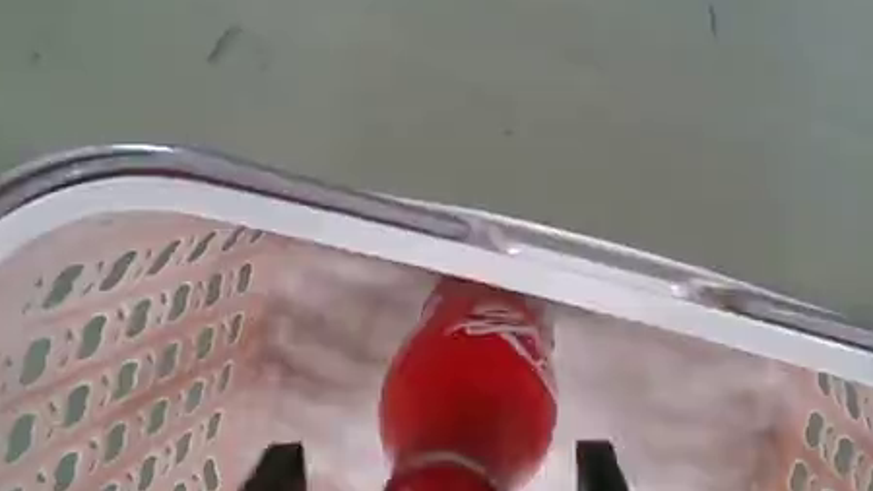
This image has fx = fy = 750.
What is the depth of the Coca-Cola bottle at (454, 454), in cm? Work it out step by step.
True span ≈ 3.9 cm
Edges: (381, 430), (527, 478)
Apparent span = √((527 - 381)² + (478 - 430)²) = 154 px
Depth = focal length · true span / apparent span = 750 · 3.9 / 154 = 19.0 cm
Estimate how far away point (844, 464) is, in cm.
27.0
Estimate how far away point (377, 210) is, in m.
0.15
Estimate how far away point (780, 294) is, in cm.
32.1
